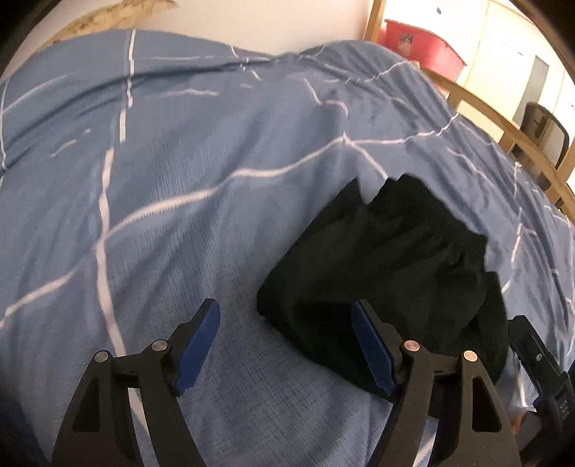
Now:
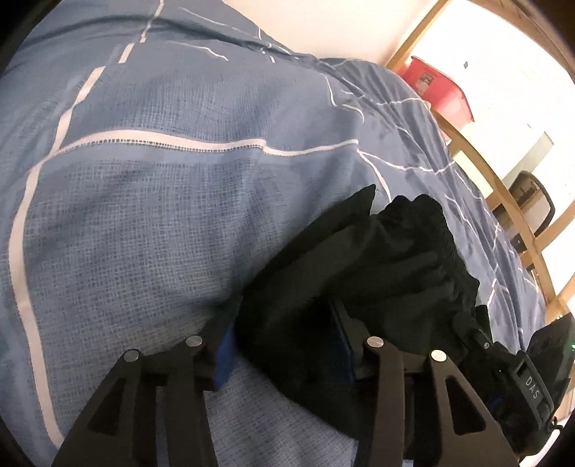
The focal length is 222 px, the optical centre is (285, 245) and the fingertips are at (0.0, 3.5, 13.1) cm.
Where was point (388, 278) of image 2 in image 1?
[383, 257]
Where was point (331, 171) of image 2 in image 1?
[322, 174]
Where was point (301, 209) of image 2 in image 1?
[301, 214]
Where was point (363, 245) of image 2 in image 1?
[353, 235]
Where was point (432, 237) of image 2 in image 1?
[419, 210]
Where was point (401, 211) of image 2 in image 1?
[387, 194]
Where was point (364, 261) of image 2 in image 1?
[358, 249]
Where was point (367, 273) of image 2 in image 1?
[363, 257]
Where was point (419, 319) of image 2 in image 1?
[421, 287]
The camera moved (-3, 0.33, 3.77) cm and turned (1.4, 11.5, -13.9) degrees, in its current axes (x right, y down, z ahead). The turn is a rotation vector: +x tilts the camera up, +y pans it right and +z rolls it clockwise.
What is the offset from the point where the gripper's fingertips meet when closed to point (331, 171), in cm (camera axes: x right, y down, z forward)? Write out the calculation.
In image 1: (322, 174)
Lens distortion: small
Corrected for the turn = (322, 174) rotated by (-1.4, -11.5, 13.9) degrees = (292, 187)
Shift in x = 292 - 331 = -39 px
Pixels from centre = 292 - 285 = 7 px
Depth = (focal length * move right - pixels from centre * move ahead) / shift = (222 * (-3) - 7 * 3.77) / (-39) = (-666 - 26.39) / (-39) = -692.39 / (-39) = 17.8 cm
Right of the camera ≈ 4.0 cm
Down from the camera ≈ -6.2 cm
Offset = (right, down, depth) - fingertips = (4.0, -6.2, 17.8) - (0.0, 3.5, 13.1) = (4.0, -9.7, 4.7) cm
Is that point where the fingertips would close? no
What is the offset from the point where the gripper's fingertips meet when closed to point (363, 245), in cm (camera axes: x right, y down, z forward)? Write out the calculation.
In image 1: (353, 235)
Lens distortion: small
Corrected for the turn = (353, 235) rotated by (-1.4, -11.5, 13.9) degrees = (307, 251)
Shift in x = 307 - 363 = -56 px
Pixels from centre = 307 - 285 = 22 px
Depth = (focal length * move right - pixels from centre * move ahead) / shift = (222 * (-3) - 22 * 3.77) / (-56) = (-666 - 82.94) / (-56) = -748.94 / (-56) = 13.4 cm
Right of the camera ≈ 4.9 cm
Down from the camera ≈ 0.0 cm
Offset = (right, down, depth) - fingertips = (4.9, 0.0, 13.4) - (0.0, 3.5, 13.1) = (4.9, -3.5, 0.3) cm
Is that point where the fingertips would close? no
